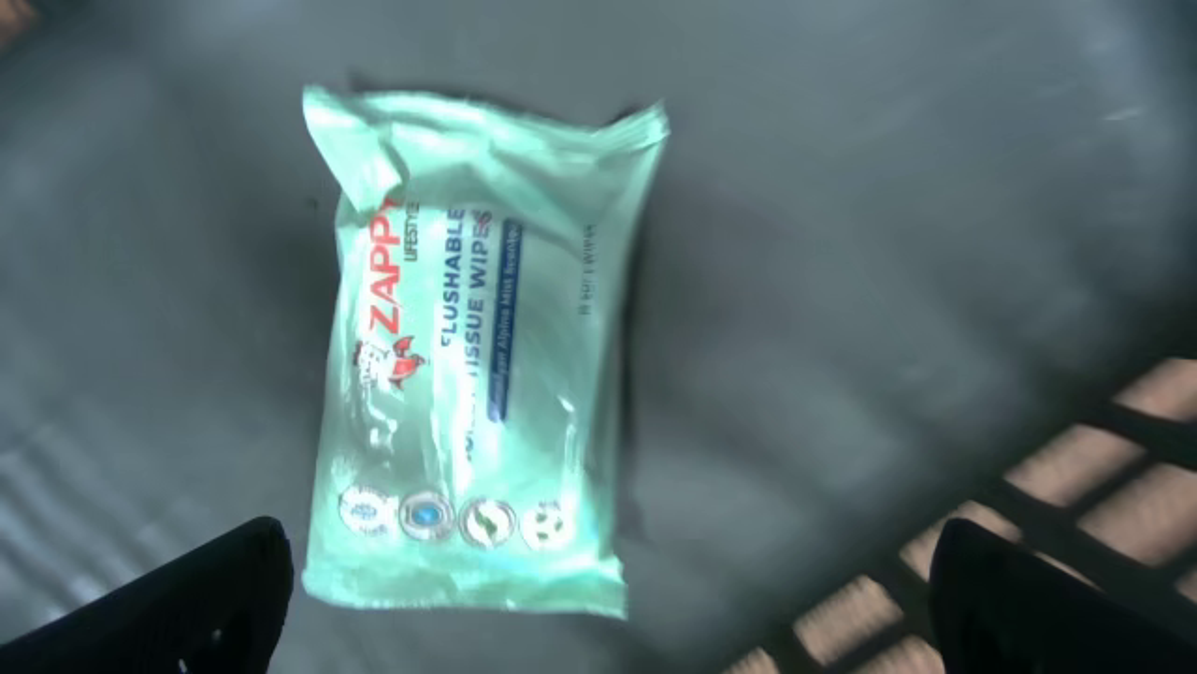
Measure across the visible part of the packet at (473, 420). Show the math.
Actual span: about 13.1 cm
Opposite edges: (466, 606), (485, 104)
Span in the image = sqrt((485 - 466)^2 + (606 - 104)^2) = 502 px
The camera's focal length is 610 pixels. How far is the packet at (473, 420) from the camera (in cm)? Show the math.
Distance = focal length * actual span / span in the image = 610 * 13.1 / 502 = 15.9 cm
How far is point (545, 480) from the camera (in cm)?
15.1
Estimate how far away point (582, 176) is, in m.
0.156
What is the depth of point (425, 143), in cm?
14.9
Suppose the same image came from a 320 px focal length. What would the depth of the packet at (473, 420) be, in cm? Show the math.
Distance = focal length * actual span / span in the image = 320 * 13.1 / 502 = 8.4 cm
